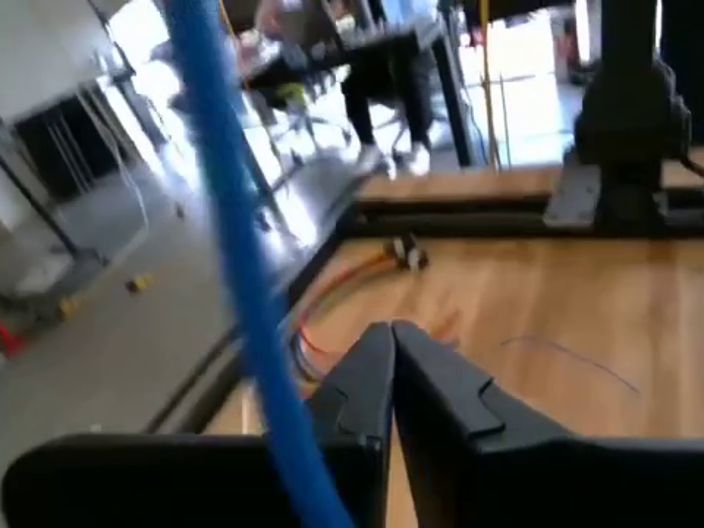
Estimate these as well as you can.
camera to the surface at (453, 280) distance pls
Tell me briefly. 56 cm or so.
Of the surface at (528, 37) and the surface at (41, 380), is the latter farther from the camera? No
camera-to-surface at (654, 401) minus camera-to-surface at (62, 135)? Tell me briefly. About -354 cm.
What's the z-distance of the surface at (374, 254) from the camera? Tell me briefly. That's 65 cm.
